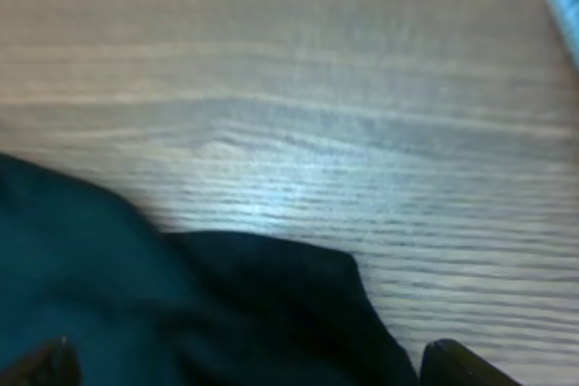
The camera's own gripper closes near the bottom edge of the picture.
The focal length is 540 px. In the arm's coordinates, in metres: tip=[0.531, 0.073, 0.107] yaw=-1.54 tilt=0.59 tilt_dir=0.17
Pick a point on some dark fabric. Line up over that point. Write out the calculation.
Dark fabric: at (246, 370)
Where the gripper would land: (276, 305)
Offset right in the picture ≈ -0.012 m
Offset up in the picture ≈ -0.024 m
Picture right, in the arm's axes = (cos(yaw), sin(yaw)) = (cos(-1.54), sin(-1.54)) = (0.031, -1.000)
Picture up, in the arm's axes = (-sin(yaw), cos(yaw)) = (1.000, 0.031)
Move = offset right × picture right + offset up × picture up = -0.012 × (0.031, -1.000) + (-0.024) × (1.000, 0.031) = (-0.024, 0.011) m
New position = tip + move = (0.531, 0.073) + (-0.024, 0.011) = (0.507, 0.084) m
Length of the move = √((-0.024)² + 0.011²) = 0.026 m
Already lined up (within 0.02 m)? 0.026 ≥ 0.02, so no
